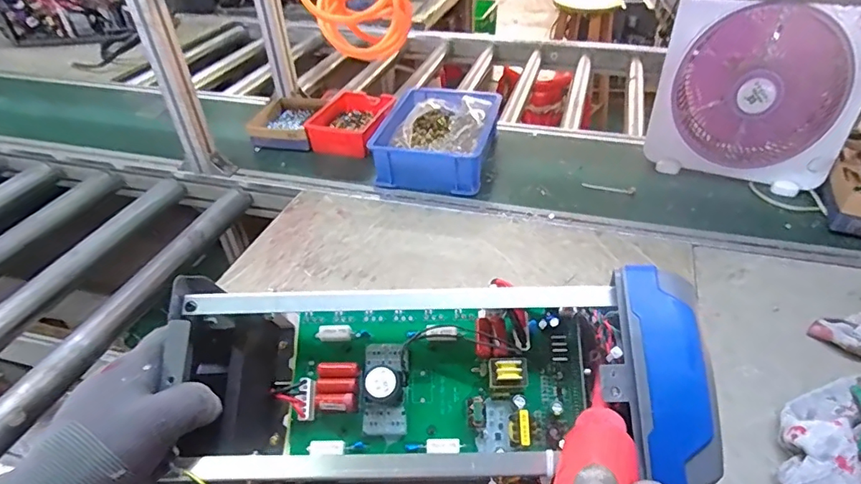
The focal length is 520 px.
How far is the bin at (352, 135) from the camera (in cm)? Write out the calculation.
Edge pixels: (311, 149), (395, 98)
Physical size ≈ 21.5 cm
Apparent size = sqrt((395 - 311)^2 + (149 - 98)^2) = 98 px
Depth = focal length * physical size / apparent size = 520 * 21.5 / 98 = 114.1 cm
